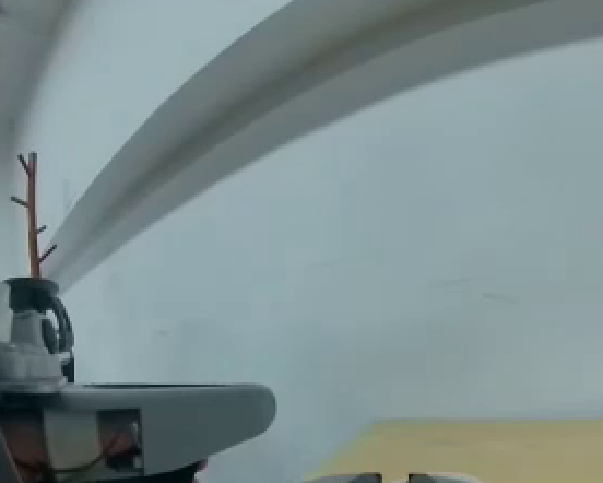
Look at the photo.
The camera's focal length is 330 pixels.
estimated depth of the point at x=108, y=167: 944 mm.
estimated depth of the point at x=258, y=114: 749 mm.
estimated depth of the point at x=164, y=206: 987 mm.
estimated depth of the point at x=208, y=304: 840 mm.
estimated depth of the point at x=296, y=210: 662 mm.
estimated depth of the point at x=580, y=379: 319 mm.
